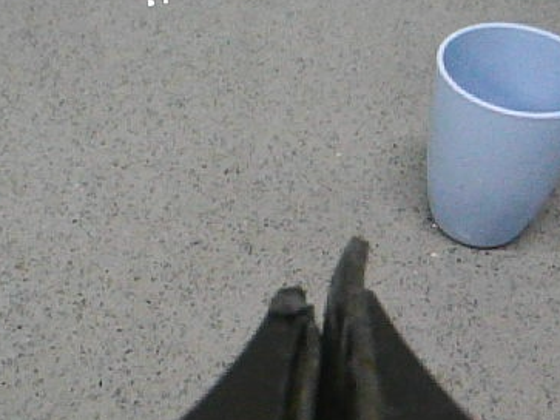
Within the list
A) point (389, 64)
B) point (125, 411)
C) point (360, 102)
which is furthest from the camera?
point (389, 64)

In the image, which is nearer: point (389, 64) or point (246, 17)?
point (389, 64)

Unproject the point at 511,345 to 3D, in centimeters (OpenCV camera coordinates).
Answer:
(11.4, 6.6, 36.9)

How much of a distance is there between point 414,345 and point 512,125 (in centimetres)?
11.6

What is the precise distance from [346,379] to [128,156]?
38.0cm

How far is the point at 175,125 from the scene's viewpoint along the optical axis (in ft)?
1.584

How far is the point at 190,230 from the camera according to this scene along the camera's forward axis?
419 mm

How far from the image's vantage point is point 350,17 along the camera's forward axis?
582mm

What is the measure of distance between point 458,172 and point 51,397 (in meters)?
0.216

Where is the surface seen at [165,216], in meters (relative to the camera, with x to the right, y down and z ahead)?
(-0.063, 0.004, 0.426)

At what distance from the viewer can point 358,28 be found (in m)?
0.571

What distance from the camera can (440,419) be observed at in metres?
0.083

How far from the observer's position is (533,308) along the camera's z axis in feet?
1.265

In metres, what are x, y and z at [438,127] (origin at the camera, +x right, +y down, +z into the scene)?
(0.079, -0.041, 0.371)

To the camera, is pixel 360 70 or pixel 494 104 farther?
pixel 360 70

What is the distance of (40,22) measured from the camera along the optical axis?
0.565 m

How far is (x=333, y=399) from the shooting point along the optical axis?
10.4cm

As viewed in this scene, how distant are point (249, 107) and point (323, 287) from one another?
157 mm

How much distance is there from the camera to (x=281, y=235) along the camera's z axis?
0.418 meters

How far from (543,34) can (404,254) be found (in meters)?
0.136

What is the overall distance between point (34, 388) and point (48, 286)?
5.8 cm

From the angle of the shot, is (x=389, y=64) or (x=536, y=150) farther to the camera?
(x=389, y=64)

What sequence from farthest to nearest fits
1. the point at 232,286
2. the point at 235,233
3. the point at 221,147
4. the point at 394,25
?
the point at 394,25, the point at 221,147, the point at 235,233, the point at 232,286
